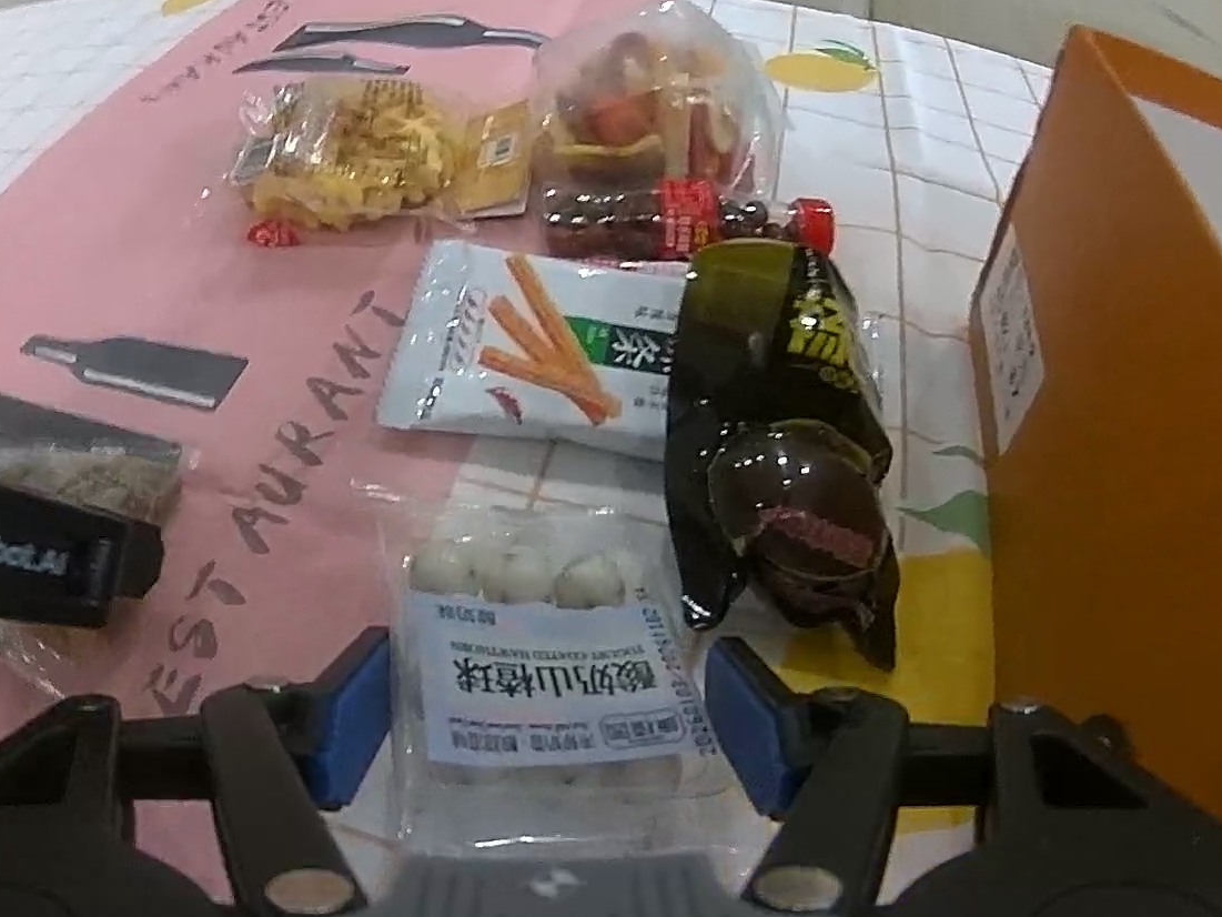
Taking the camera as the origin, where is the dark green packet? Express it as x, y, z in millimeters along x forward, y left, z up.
[190, -51, -2]
